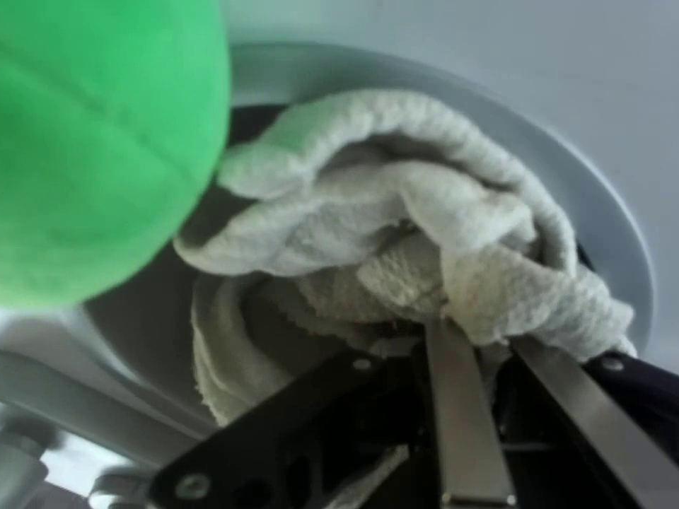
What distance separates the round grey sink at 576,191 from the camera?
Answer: Approximately 10.0 cm.
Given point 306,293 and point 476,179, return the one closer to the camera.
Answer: Point 476,179.
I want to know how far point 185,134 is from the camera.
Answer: Approximately 6.8 cm.
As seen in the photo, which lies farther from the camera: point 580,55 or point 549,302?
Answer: Point 549,302.
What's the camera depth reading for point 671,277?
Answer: Approximately 11.0 cm.
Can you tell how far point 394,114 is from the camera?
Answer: Approximately 8.9 cm.
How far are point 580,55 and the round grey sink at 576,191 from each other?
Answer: Approximately 2.8 cm.
